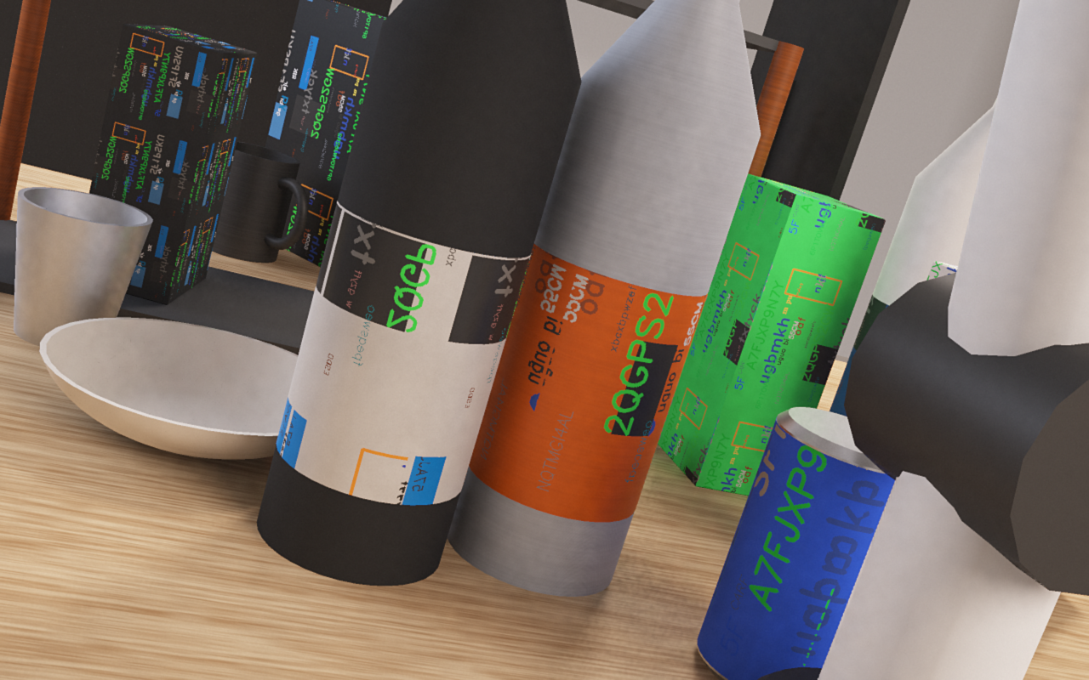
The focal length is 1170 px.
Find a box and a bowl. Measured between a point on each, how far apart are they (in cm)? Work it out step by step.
Box: pixel (172, 147), depth: about 77.0 cm
Bowl: pixel (174, 383), depth: about 66.4 cm
Difference across the image: about 15.5 cm
Depth difference = 77.0 - 66.4 = 10.6 cm
Total distance = sqrt(difference across the image^2 + depth difference^2) = sqrt(15.5^2 + 10.6^2) = 18.8 cm
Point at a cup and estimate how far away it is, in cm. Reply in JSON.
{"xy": [72, 257], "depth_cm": 65.6}
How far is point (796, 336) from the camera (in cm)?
75.9
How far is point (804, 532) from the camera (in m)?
0.495
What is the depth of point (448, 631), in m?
0.497
